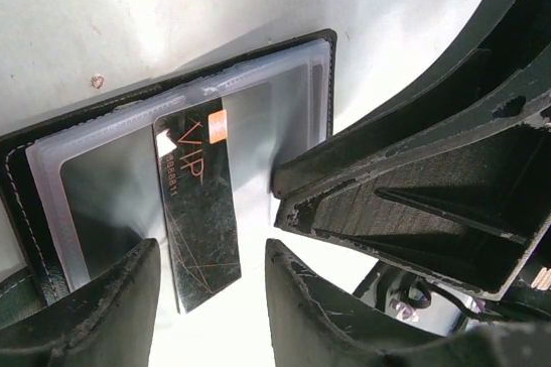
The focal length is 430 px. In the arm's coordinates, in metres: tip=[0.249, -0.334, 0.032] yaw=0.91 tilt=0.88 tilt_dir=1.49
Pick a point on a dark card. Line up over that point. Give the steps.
Dark card: at (188, 131)
Going straight down, the gripper lands at: (176, 231)
Error right in the picture ≈ 0.008 m
Error up in the picture ≈ 0.037 m
Picture right, in the arm's axes = (cos(yaw), sin(yaw)) = (cos(0.91), sin(0.91)) = (0.614, 0.790)
Picture up, in the arm's axes = (-sin(yaw), cos(yaw)) = (-0.790, 0.614)
Move = error right × picture right + error up × picture up = 0.008 × (0.614, 0.790) + 0.037 × (-0.790, 0.614) = (-0.024, 0.029) m
Target = tip + move = (0.249, -0.334) + (-0.024, 0.029) = (0.225, -0.305) m
Length of the move = √((-0.024)² + 0.029²) = 0.038 m
Lined up already (within 0.02 m)? 0.038 ≥ 0.02, so no
